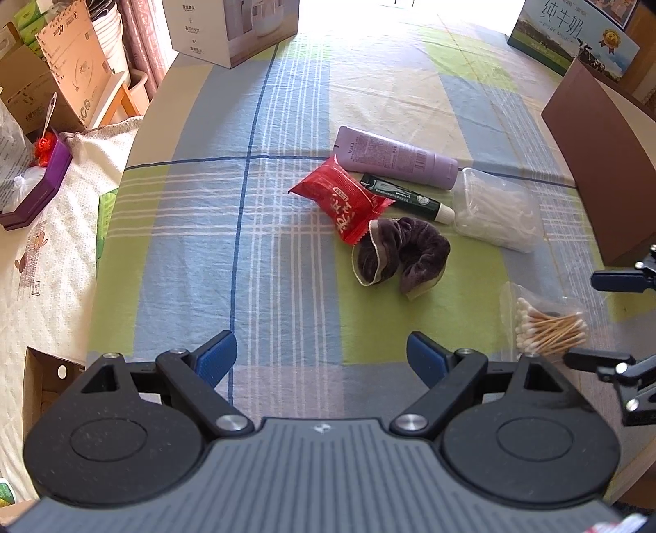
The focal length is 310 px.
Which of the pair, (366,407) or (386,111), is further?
(386,111)

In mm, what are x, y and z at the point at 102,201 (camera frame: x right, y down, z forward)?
(-388, -107, 432)

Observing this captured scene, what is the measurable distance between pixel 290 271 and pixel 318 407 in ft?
0.314

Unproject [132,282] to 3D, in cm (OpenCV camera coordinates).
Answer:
(-14.6, 1.6, 20.4)

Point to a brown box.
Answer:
(603, 163)

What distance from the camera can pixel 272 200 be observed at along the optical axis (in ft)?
0.788

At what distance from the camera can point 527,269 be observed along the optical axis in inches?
9.03

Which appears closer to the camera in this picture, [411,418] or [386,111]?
[411,418]

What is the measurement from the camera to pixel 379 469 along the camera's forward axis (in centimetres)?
4.7

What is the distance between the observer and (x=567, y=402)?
54mm

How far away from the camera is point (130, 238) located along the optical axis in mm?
219

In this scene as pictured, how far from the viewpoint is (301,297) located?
21.0 cm

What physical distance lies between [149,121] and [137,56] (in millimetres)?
1307

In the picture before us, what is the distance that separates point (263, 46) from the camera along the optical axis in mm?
322

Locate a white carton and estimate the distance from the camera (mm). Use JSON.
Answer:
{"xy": [233, 29], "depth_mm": 263}

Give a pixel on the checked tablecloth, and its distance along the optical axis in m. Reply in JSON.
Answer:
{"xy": [283, 262], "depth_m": 0.220}

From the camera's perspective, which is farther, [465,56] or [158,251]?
[465,56]

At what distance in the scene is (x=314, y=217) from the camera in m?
0.236

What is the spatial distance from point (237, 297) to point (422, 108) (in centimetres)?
27.8

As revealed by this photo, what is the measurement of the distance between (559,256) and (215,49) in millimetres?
448
